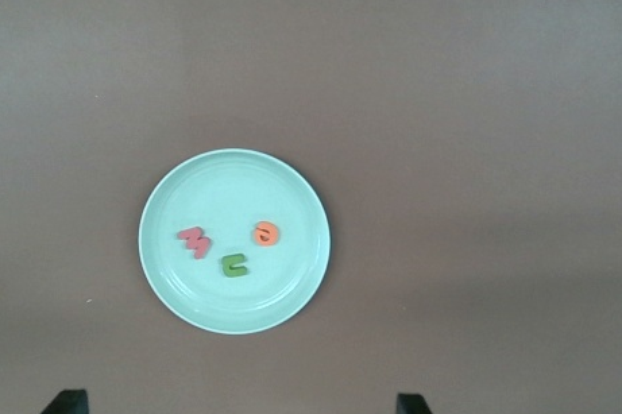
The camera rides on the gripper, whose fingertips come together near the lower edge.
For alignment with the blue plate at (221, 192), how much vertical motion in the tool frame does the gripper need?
Moving 3.9 centimetres up aligns it.
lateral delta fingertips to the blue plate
Estimate: 4.8 centimetres left.
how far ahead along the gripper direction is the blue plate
Around 39.5 centimetres forward.
